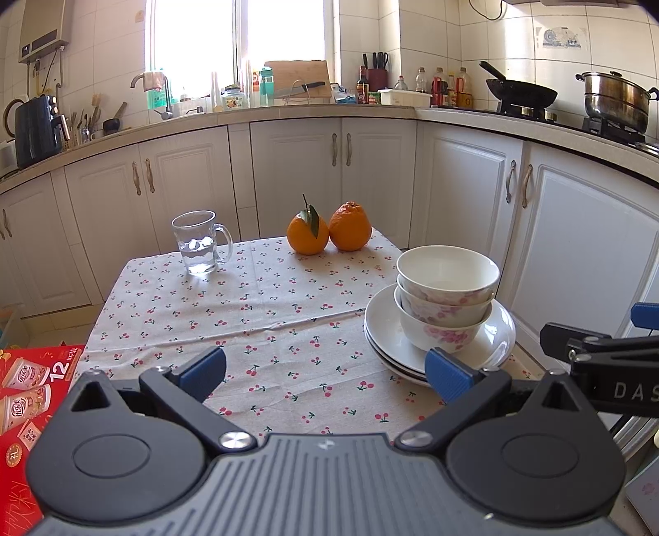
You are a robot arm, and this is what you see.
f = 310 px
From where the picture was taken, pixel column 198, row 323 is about 0.40 m away.
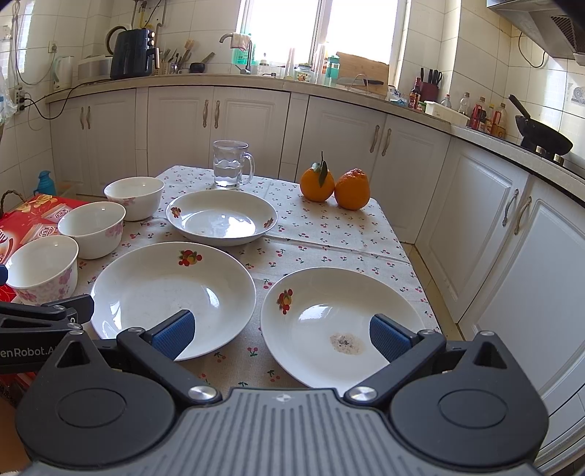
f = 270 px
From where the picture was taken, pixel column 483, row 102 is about 1.12 m away.
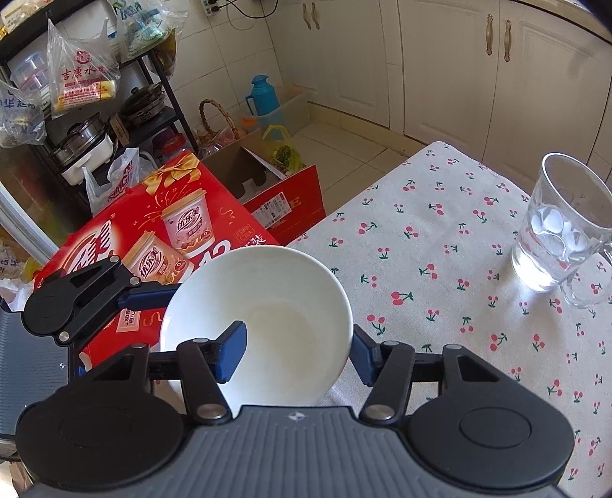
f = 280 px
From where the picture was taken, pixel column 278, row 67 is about 1.39 m away.
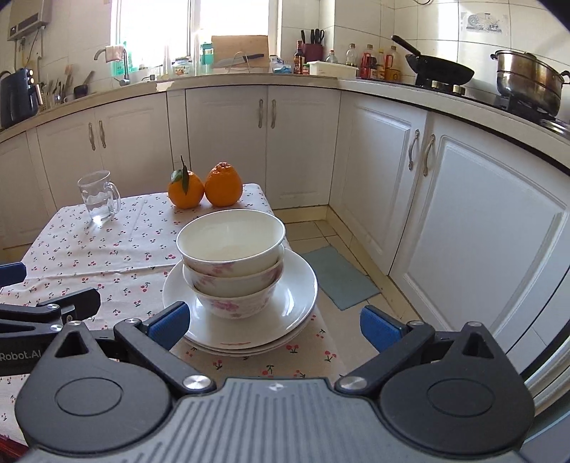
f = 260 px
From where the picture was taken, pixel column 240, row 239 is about 0.30 m away.
